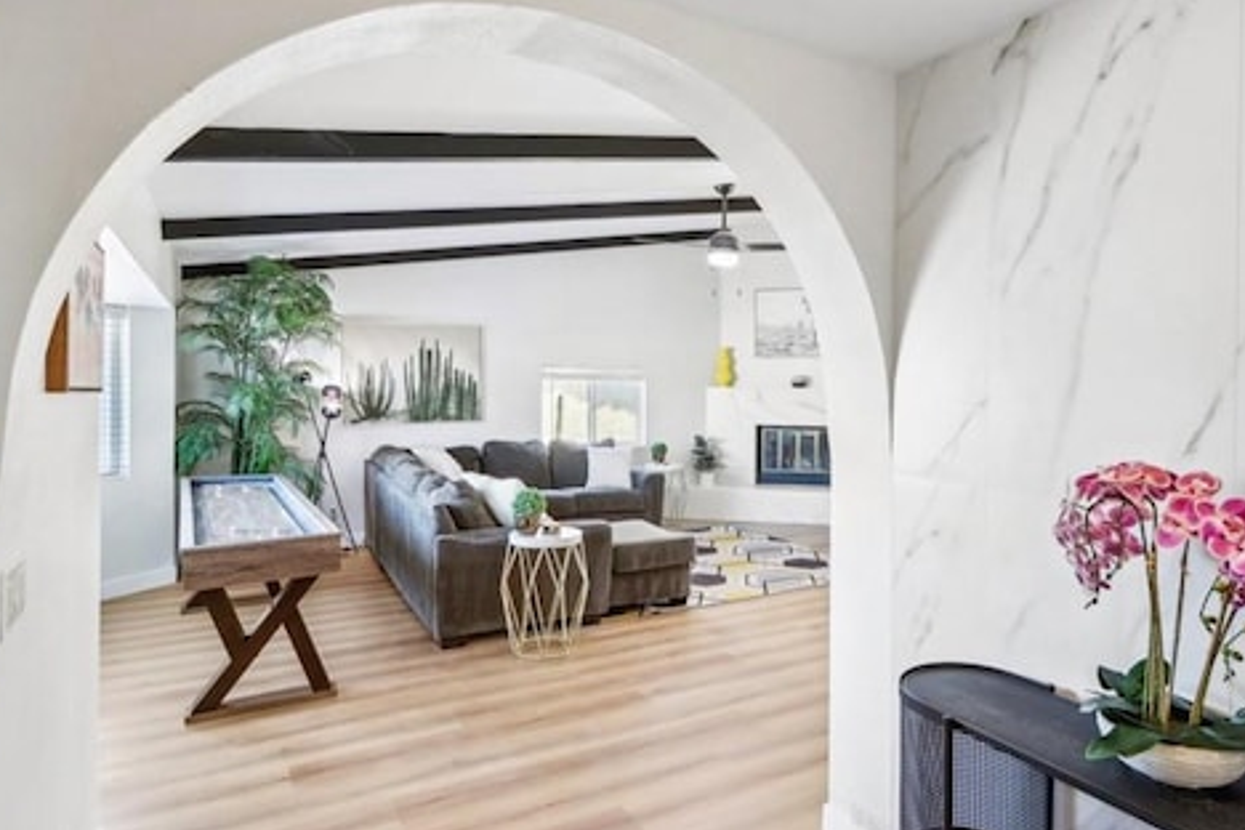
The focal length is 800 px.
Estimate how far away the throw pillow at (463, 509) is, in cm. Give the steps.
Edges: (446, 481), (484, 529)
Real size ≈ 34.9 cm
Size in the image = sqrt((484 - 446)^2 + (529 - 481)^2) = 61 px
Depth = focal length * real size / size in the image = 800 * 34.9 / 61 = 457.7 cm
